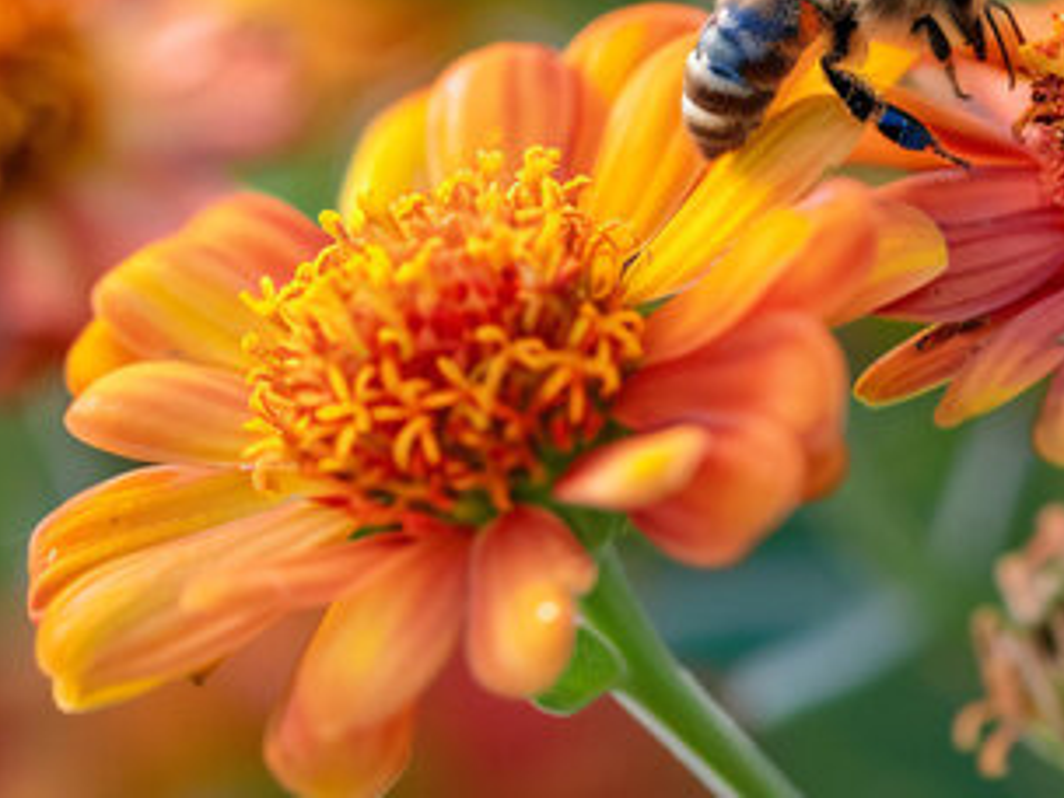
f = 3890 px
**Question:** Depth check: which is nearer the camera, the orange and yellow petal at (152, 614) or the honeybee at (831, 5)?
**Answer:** the orange and yellow petal

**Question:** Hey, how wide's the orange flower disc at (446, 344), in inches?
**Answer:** 0.6 inches

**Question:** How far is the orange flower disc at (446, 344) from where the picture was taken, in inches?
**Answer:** 5.7 inches

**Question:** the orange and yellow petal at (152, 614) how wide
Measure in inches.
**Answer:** 0.2 inches

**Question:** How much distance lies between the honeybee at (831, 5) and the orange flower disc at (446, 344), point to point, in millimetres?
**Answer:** 25 millimetres

